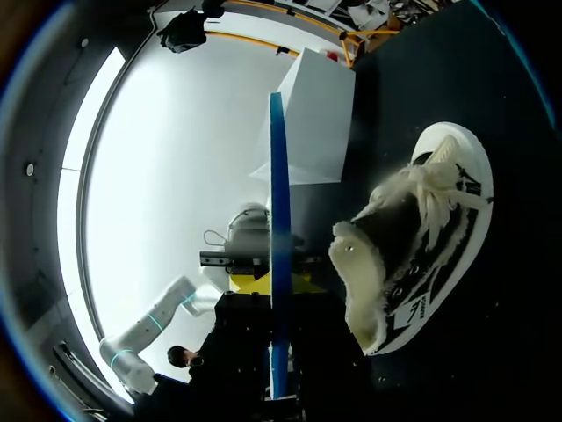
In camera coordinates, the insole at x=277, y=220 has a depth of 0.080 metres.
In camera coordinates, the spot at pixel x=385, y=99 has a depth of 0.245 metres.
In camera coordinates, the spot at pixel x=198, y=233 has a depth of 1.444 metres.
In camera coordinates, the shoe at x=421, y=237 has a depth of 0.094 metres.
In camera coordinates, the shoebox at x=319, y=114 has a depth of 0.323 metres.
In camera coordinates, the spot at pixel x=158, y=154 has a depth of 1.272 metres.
